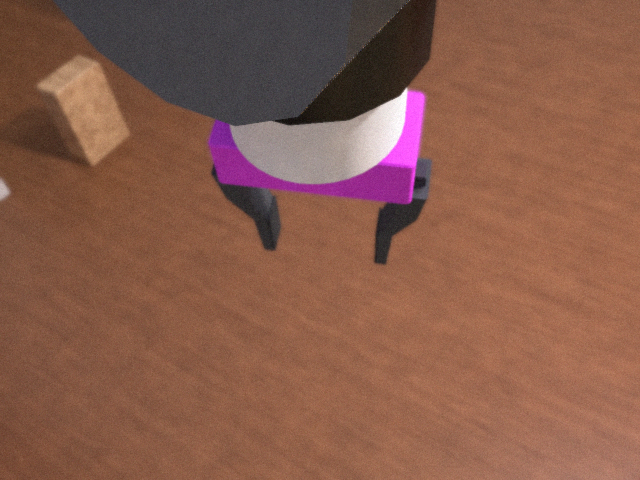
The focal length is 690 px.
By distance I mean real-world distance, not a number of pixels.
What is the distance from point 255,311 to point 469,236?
59.3cm

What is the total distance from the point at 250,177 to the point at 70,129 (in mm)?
2016

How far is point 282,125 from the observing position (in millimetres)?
223

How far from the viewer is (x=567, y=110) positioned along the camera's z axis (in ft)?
6.903

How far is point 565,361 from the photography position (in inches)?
61.04

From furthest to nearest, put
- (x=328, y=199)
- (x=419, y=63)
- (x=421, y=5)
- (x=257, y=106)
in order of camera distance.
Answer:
(x=328, y=199), (x=419, y=63), (x=421, y=5), (x=257, y=106)

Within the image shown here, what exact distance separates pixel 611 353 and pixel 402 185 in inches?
57.16

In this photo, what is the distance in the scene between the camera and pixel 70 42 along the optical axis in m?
2.774

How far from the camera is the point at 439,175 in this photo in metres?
1.994

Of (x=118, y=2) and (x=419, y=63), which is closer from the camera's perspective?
(x=118, y=2)

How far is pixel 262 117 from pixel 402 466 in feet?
4.537

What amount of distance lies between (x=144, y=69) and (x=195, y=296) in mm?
1673

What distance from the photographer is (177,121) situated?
233.2cm

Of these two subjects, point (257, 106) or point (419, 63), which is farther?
point (419, 63)

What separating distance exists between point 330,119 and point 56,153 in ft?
7.505

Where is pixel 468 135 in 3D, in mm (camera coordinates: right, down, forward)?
(447, -315, 2090)

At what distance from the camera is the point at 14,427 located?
1630 mm

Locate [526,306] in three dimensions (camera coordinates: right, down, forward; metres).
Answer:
(0.494, 0.159, 1.660)

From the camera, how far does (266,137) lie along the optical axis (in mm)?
232

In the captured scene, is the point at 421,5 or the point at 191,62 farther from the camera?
the point at 421,5

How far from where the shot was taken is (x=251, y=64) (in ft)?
0.507

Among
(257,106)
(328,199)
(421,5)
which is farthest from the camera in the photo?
(328,199)

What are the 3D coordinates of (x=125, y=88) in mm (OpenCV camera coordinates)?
(-702, -547, 2505)
